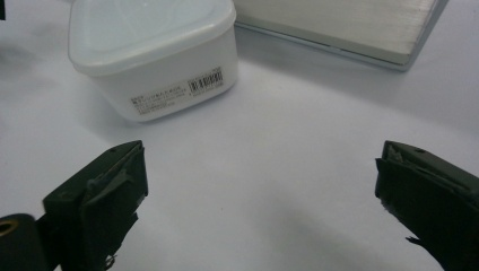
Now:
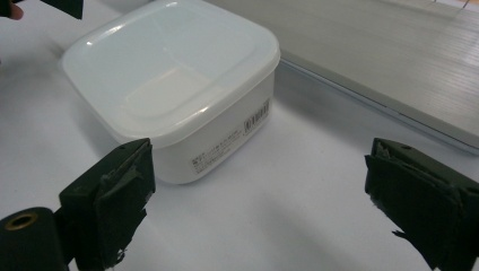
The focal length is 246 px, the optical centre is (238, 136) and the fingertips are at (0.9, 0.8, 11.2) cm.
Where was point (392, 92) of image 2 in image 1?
[333, 32]
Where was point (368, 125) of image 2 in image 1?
[319, 64]
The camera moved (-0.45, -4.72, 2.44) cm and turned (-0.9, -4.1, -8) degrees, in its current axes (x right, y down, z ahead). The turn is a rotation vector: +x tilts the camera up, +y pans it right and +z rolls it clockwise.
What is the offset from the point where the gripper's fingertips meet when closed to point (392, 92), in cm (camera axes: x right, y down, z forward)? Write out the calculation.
In image 1: (333, 32)
Lens distortion: small
With the camera's turn undone = (333, 32) rotated by (0.9, 4.1, 8) degrees = (369, 40)
Disparity in y = 40 - 92 = -52 px
Pixels from centre = 40 - 136 = -96 px
Depth = (focal length * move down - pixels from centre * move ahead) / disparity = (246 * (-4.72) - (-96) * 2.44) / (-52) = (-1161.12 - (-234.24)) / (-52) = -926.88 / (-52) = 17.8 cm
Right of the camera: about 11.3 cm
Down from the camera: about -3.2 cm
Offset = (right, down, depth) - fingertips = (11.3, -3.2, 17.8) - (0.9, 0.8, 11.2) = (10.4, -4.0, 6.6) cm
Between the fingers? no
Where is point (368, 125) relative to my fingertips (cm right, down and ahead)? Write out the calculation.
In image 1: (319, 64)
Lens distortion: small
With the camera's turn undone = (319, 64) rotated by (0.9, 4.1, 8) degrees = (349, 71)
Disparity in y = 71 - 125 = -54 px
Pixels from centre = 71 - 136 = -65 px
Depth = (focal length * move down - pixels from centre * move ahead) / disparity = (246 * (-4.72) - (-65) * 2.44) / (-54) = (-1161.12 - (-158.6)) / (-54) = -1002.52 / (-54) = 18.6 cm
Right of the camera = (x - centre x) * depth / focal length = (368 - 238) * 18.6 / 246 = 9.8 cm
Down from the camera = (y - centre y) * depth / focal length = (125 - 136) * 18.6 / 246 = -0.8 cm
Offset = (right, down, depth) - fingertips = (9.8, -0.8, 18.6) - (0.9, 0.8, 11.2) = (8.9, -1.6, 7.4) cm
Between the fingers? no
